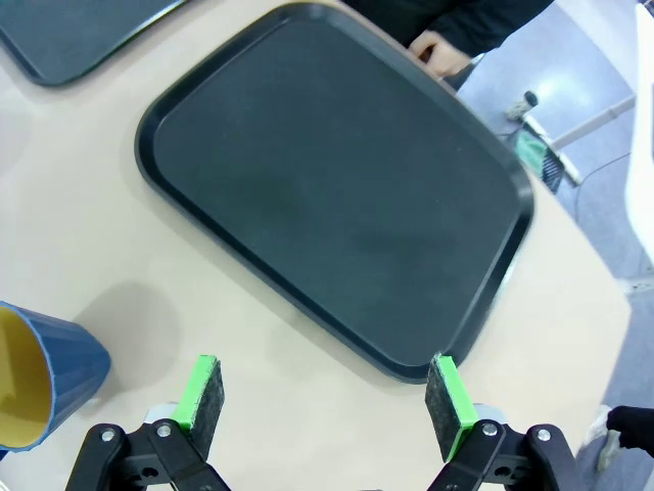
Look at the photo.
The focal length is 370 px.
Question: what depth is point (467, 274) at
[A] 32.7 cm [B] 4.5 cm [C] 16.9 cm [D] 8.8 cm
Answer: A

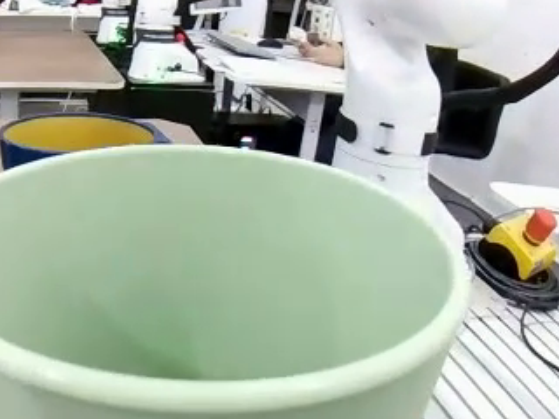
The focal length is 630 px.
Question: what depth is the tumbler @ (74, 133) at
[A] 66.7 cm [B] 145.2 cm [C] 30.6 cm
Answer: C

